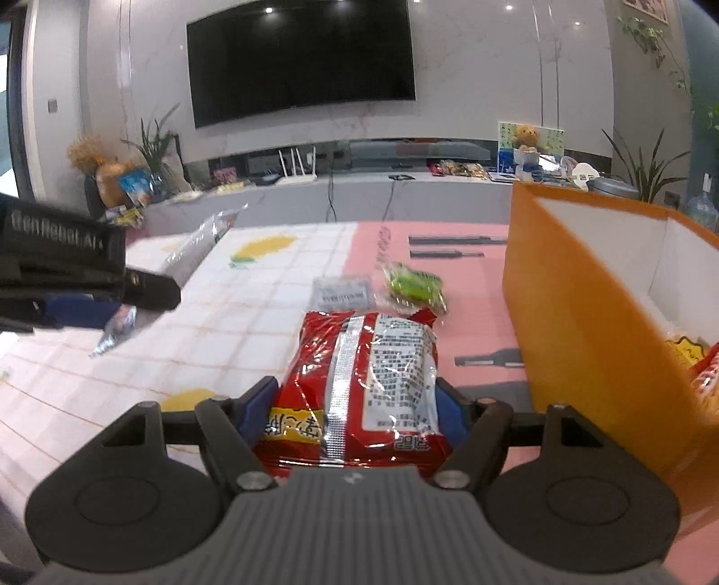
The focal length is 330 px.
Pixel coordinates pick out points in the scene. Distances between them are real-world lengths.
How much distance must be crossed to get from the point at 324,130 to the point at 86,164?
164.6cm

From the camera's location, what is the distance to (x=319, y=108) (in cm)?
150.2

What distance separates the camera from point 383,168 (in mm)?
1647

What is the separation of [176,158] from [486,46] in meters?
1.84

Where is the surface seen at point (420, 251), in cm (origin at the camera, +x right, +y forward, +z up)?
(8.5, 42.4, 6.7)

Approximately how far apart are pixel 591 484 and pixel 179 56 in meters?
2.24

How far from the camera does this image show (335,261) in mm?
418

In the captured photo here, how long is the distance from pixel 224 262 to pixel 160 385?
0.817 feet

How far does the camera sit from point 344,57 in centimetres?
127.4

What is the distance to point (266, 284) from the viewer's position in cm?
37.6

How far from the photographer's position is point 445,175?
1.51 metres

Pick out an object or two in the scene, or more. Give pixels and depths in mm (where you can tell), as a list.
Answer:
- green snack (416, 288): 275 mm
- red snack bag (360, 387): 114 mm
- orange box (584, 324): 131 mm
- clear small packet (344, 293)
- pink mat (472, 297): 320 mm

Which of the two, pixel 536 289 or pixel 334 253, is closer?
pixel 536 289

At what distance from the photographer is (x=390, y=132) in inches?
60.46

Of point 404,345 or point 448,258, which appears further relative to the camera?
point 448,258

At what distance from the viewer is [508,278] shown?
29.9 centimetres

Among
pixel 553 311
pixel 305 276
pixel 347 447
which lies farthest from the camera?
pixel 305 276

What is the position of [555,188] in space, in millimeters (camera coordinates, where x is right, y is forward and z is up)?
(195, 272, 112)
